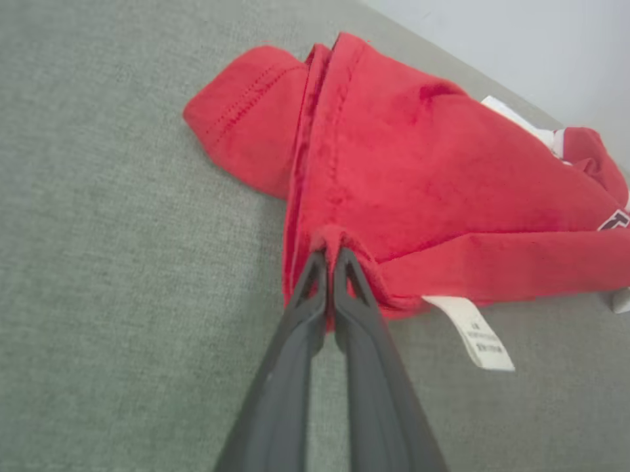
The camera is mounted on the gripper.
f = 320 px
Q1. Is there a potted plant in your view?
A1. No.

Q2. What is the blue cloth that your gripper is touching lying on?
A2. The cloth is red, not blue; it's on a grey-green surface.

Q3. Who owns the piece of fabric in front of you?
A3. I can't tell from the photo.

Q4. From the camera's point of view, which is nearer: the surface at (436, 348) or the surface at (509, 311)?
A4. The surface at (436, 348).

